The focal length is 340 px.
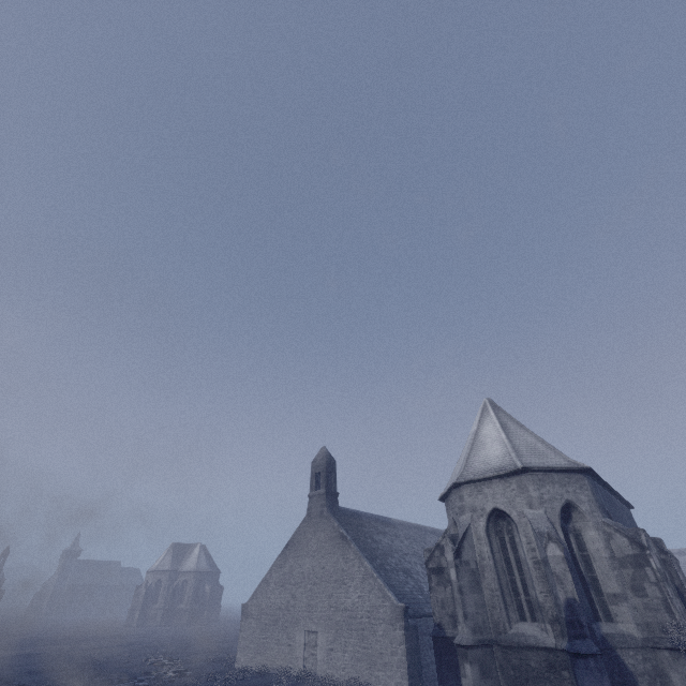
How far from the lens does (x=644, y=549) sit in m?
11.4

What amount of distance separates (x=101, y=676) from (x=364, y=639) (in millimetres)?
14574

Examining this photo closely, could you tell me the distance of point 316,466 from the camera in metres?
26.1

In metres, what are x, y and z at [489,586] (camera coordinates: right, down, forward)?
(5.34, 8.89, 12.51)

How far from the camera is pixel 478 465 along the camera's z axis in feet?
49.5

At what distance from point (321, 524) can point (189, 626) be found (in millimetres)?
53163

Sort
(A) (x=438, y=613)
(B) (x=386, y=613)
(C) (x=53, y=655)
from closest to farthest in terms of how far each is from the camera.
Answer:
(A) (x=438, y=613) < (B) (x=386, y=613) < (C) (x=53, y=655)

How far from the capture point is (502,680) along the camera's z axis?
36.4 feet

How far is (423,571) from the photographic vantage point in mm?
23219

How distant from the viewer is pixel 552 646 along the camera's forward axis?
10.8 meters

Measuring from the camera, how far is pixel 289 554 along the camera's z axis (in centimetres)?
2386

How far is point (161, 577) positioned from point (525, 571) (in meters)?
69.0

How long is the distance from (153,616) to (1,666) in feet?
133

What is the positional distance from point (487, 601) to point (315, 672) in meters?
13.2

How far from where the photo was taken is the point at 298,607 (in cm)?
2159

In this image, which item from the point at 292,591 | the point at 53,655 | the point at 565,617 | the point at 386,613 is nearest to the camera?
the point at 565,617

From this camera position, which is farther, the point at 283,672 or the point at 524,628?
the point at 283,672

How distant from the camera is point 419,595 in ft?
65.5

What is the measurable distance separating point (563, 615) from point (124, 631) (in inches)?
2437

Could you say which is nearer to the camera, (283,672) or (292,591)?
(283,672)

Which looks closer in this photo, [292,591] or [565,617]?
[565,617]

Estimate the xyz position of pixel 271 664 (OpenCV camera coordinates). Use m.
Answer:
(-4.35, 19.61, 20.95)

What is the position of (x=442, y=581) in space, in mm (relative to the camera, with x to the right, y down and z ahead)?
(4368, 10506, 15109)
